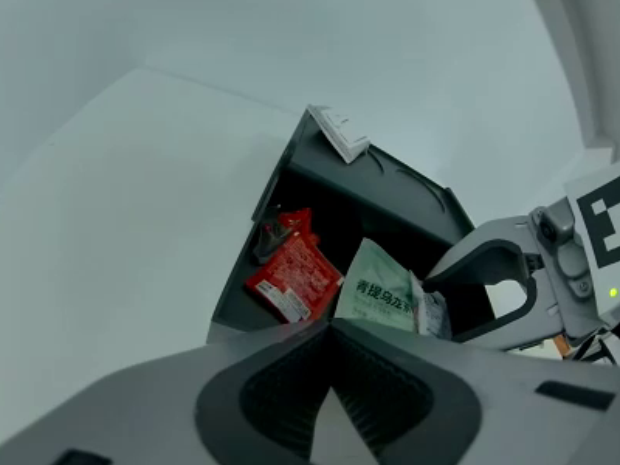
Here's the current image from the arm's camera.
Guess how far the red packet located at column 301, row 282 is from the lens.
The red packet located at column 301, row 282 has a depth from the camera of 18 cm.
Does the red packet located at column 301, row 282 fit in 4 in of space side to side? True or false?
true
